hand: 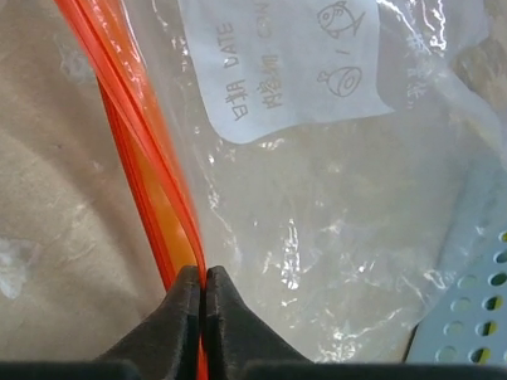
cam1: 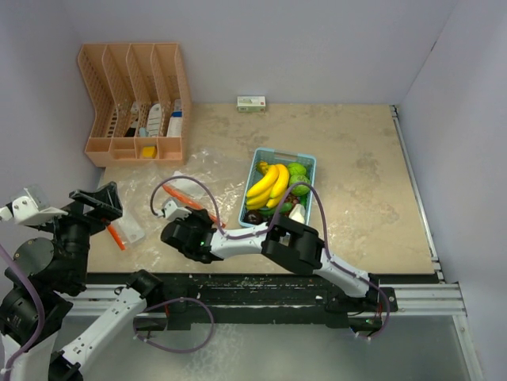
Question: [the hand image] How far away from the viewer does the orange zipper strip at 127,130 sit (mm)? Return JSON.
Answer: {"value_mm": 128}

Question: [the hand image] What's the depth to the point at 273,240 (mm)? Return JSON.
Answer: {"value_mm": 206}

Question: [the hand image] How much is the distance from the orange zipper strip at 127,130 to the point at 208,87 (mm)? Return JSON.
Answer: {"value_mm": 73}

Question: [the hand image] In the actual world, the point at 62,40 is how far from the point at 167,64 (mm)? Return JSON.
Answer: {"value_mm": 41}

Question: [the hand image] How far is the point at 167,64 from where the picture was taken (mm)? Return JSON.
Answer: {"value_mm": 186}

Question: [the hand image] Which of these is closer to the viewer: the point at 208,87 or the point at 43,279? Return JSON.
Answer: {"value": "point at 43,279"}

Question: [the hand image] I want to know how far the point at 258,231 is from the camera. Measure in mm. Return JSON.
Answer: {"value_mm": 202}

